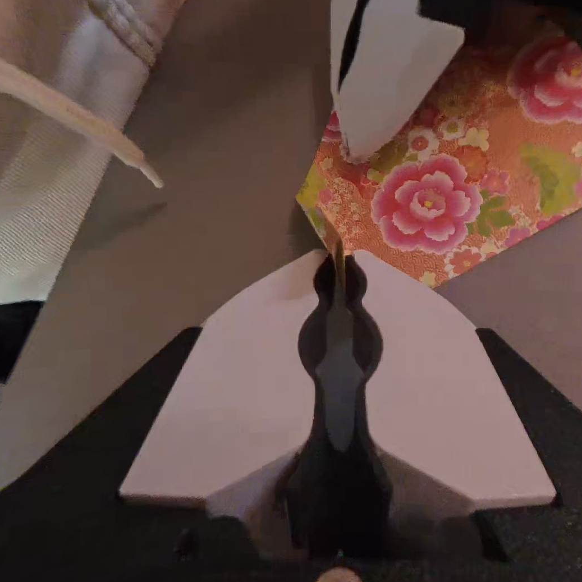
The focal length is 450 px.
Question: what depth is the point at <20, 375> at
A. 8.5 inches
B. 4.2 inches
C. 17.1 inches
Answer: A

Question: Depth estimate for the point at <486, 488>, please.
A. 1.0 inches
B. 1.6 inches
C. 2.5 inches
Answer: C

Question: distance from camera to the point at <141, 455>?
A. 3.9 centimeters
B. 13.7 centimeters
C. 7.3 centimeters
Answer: C

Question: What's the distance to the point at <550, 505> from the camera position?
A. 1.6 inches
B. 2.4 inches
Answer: B

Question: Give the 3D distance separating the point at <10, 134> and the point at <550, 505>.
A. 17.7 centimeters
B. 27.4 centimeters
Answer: A

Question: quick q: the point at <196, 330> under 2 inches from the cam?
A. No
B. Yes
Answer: A

